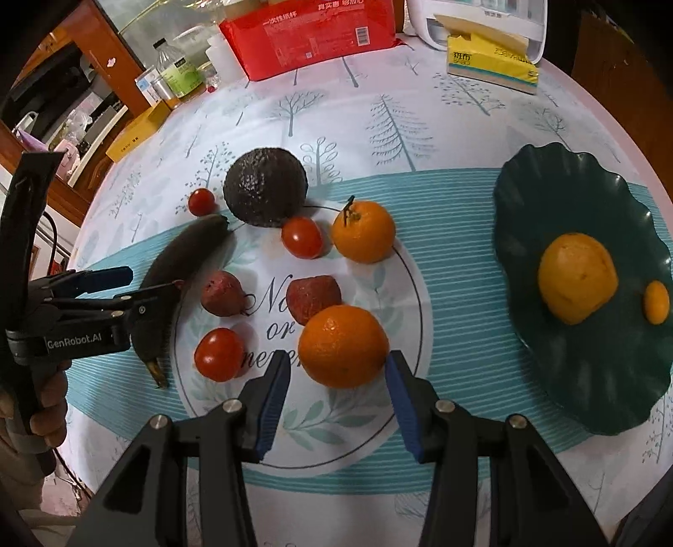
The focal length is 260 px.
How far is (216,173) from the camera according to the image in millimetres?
246

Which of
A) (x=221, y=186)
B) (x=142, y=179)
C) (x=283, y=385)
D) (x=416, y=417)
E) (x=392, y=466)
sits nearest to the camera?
(x=416, y=417)

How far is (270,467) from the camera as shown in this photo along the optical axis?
135 mm

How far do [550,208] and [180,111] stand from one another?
665 mm

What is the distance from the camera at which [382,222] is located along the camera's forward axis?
14.4cm

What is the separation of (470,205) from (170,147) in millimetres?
449

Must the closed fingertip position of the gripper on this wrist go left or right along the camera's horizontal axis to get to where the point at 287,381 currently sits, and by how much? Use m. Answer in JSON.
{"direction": "left", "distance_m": 0.024}

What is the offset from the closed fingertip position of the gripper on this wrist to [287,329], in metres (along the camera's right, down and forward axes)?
(-0.034, -0.010, 0.036)

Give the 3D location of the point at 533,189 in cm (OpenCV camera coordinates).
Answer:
(15.0, -7.6, 14.3)

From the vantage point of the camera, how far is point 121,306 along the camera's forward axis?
0.367ft

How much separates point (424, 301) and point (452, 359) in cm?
4.0

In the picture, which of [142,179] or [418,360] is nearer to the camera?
[418,360]

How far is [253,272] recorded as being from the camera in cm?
18.6

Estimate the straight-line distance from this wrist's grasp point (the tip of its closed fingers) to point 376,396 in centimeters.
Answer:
3.5

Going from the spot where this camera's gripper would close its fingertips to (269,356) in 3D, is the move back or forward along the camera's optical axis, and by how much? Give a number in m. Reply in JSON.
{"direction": "forward", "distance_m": 0.032}

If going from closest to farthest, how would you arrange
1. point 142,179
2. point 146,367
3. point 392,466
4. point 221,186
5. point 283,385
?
1. point 283,385
2. point 392,466
3. point 146,367
4. point 221,186
5. point 142,179

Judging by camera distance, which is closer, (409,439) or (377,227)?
(409,439)

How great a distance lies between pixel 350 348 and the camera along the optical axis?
0.114 metres

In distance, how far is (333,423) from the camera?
13.9 cm

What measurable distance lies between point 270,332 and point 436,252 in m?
0.123

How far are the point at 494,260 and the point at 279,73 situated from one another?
0.451 m

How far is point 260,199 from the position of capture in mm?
155

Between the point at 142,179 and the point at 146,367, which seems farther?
the point at 142,179

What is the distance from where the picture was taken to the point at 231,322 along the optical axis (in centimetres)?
17.6

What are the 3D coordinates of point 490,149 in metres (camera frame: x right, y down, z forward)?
(0.142, -0.130, 0.182)

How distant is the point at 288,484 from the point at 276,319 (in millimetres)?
113

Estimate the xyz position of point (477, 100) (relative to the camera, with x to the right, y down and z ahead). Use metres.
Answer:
(0.167, -0.225, 0.210)
